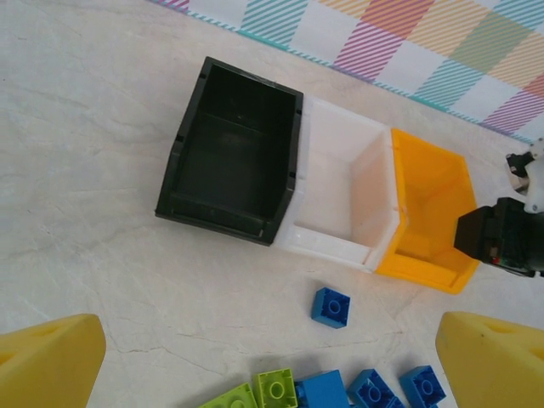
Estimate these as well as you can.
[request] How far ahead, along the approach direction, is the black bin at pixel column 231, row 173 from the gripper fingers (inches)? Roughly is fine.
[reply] Around 12 inches to go.
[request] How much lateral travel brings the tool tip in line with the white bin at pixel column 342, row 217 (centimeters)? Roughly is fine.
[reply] Estimate: 10 centimeters to the right.
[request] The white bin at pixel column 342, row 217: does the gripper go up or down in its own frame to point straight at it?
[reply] You'd move down.
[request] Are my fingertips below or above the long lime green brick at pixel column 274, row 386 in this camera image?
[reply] In the camera image, the fingertips are above the long lime green brick at pixel column 274, row 386.
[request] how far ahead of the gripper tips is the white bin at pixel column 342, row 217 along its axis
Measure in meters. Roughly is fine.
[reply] About 0.31 meters along the axis.
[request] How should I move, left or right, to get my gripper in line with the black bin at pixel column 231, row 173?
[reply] Left, no doubt.
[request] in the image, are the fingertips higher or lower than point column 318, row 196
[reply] The fingertips are lower in the image.
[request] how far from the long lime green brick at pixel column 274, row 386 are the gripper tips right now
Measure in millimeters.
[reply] 236 millimeters.
